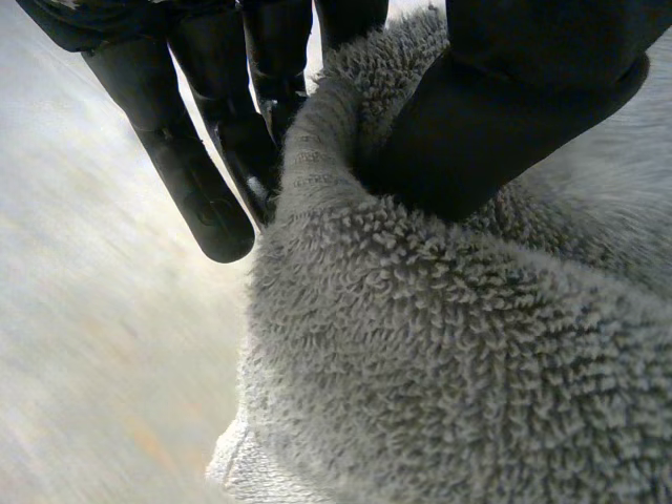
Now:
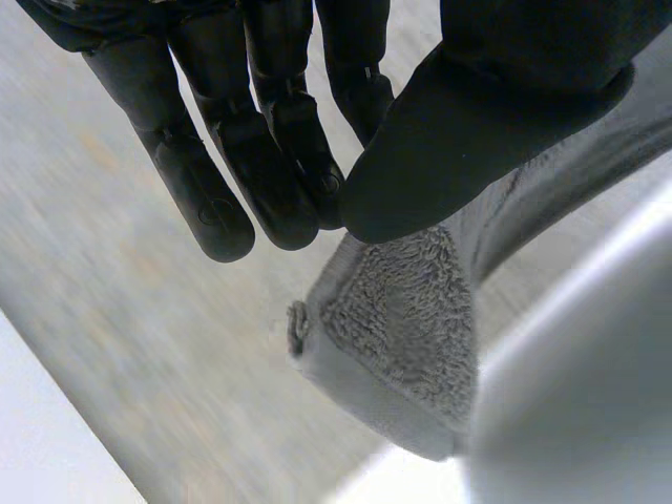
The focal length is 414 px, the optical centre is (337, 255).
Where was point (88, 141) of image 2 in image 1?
[131, 428]
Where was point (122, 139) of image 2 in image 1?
[166, 418]
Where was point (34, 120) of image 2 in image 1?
[76, 416]
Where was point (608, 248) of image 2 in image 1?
out of view
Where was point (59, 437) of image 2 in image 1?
out of view
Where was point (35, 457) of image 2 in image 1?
out of view
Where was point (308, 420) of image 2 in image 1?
out of view
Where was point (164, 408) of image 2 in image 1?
out of view
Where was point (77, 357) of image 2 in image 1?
out of view
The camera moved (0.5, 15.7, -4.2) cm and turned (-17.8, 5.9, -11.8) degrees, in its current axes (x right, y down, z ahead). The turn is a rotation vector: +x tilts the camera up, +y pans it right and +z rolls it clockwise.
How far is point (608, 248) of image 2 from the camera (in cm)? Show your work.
Match in image 1: out of view, so can't triangulate
Depth ≈ 64.0 cm
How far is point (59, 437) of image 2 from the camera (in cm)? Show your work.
Match in image 1: out of view, so can't triangulate
Depth ≈ 47.4 cm
